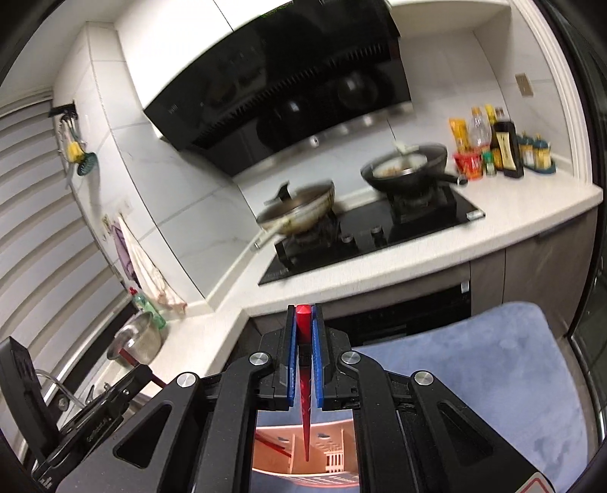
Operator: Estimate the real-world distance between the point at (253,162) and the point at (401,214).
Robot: about 0.675 m
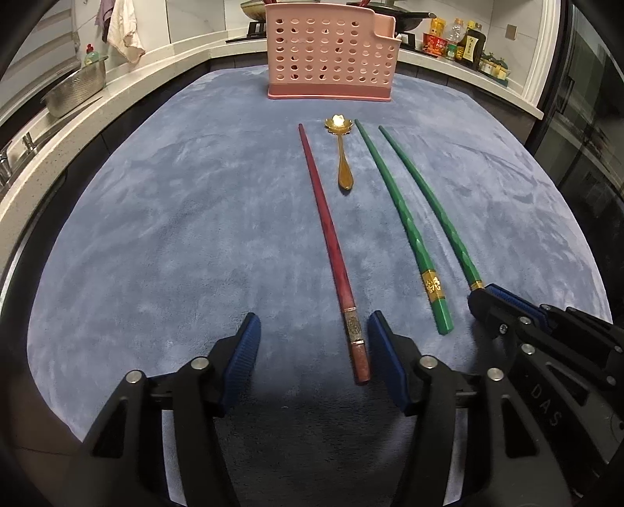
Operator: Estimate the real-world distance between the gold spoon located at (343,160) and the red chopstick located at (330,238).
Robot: about 0.090 m
